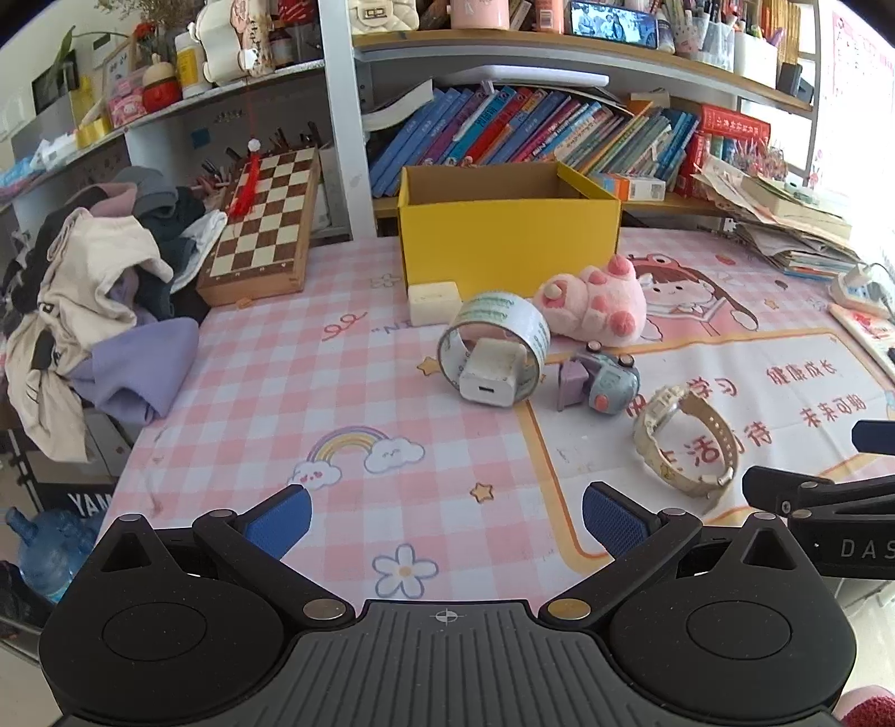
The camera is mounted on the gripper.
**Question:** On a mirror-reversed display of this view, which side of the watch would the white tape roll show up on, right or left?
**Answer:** right

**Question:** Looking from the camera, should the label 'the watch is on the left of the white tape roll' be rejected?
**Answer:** yes

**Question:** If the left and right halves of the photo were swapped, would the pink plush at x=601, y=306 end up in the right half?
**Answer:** no

